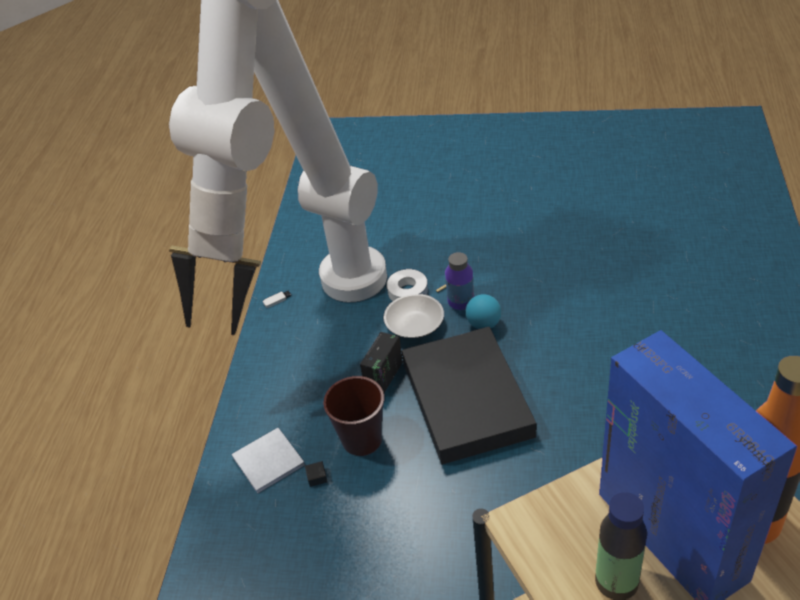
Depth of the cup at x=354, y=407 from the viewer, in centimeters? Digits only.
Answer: 133
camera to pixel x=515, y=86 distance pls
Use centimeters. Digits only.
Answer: 312
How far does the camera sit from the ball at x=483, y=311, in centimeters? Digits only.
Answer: 143
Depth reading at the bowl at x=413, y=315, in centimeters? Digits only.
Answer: 150
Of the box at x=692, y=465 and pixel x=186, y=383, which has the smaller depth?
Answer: box at x=692, y=465
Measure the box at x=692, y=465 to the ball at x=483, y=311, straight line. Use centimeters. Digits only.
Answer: 68
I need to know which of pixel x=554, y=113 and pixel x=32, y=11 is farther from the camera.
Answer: pixel x=32, y=11
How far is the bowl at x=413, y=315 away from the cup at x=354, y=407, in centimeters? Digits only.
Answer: 23
